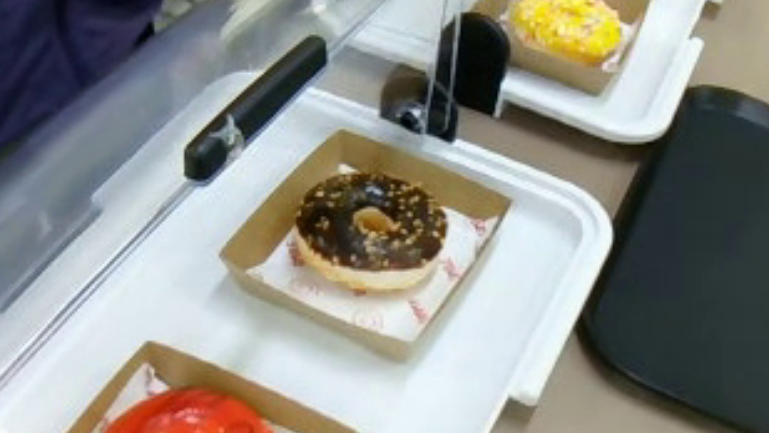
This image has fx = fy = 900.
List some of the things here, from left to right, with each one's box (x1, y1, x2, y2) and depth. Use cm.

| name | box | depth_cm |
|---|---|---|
| brown cardboard tray | [221, 129, 510, 361] | 55.1 |
| chocolate sprinkled donut | [296, 172, 448, 291] | 55.4 |

